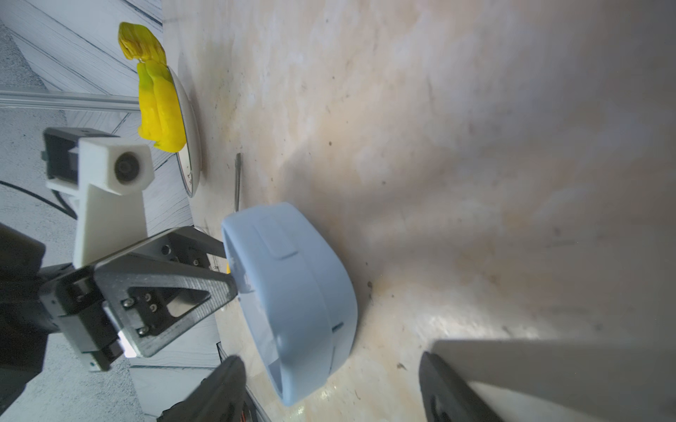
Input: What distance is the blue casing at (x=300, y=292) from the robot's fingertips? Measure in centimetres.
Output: 2.8 centimetres.
